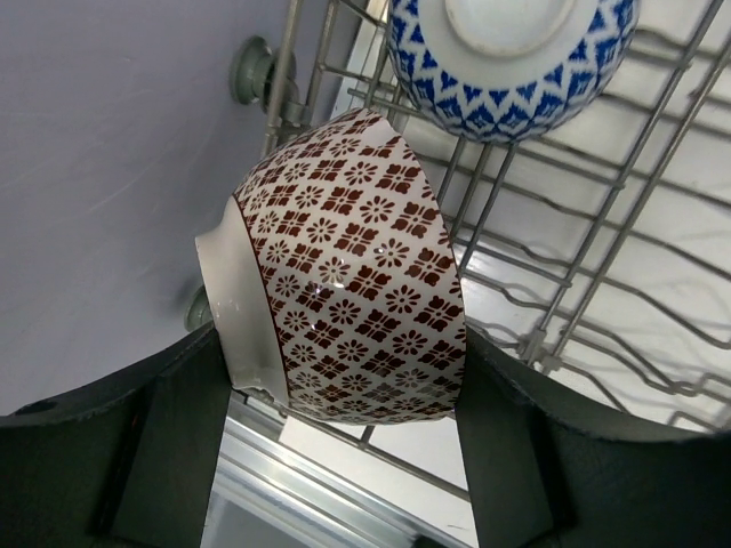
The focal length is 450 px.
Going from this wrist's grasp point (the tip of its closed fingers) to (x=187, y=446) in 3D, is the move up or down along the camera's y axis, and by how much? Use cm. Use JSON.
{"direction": "down", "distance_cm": 2.3}

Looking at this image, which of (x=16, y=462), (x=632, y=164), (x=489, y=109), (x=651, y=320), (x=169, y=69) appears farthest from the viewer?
(x=651, y=320)

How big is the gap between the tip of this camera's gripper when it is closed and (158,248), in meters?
0.10

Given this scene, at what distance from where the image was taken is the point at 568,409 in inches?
3.08

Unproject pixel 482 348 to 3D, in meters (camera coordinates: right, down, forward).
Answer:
(0.031, 0.019, 0.116)

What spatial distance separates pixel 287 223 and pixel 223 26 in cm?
10.2

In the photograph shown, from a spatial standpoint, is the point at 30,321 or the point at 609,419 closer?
the point at 609,419

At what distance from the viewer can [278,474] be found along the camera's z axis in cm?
37.6

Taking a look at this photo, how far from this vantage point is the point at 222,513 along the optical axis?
16.24 inches

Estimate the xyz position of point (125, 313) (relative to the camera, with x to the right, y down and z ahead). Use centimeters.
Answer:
(-10.4, 1.6, 19.4)

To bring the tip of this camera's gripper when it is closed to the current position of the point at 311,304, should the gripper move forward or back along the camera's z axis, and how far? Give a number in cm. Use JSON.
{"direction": "back", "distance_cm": 3.9}

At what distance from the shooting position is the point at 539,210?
0.25 metres

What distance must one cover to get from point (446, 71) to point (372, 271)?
0.12m

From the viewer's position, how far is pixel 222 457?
1.270 ft

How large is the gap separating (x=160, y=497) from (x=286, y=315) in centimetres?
4.8

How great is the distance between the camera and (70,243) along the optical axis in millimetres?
147

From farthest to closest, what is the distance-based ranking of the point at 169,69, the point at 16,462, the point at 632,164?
the point at 632,164, the point at 169,69, the point at 16,462

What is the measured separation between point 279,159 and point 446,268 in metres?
0.06

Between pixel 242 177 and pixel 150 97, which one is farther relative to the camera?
pixel 242 177

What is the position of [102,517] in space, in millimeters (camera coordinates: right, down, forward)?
(-43, 39, 72)

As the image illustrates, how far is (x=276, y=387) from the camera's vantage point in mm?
127

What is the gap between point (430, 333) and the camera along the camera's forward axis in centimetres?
11.0

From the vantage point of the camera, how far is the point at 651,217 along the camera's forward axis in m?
0.23

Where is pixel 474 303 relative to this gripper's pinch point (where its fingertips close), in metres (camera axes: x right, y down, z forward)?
(0.074, -0.002, 0.126)

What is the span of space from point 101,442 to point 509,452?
0.244 feet

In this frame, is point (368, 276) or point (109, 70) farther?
point (109, 70)

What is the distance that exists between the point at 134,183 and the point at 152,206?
17 millimetres
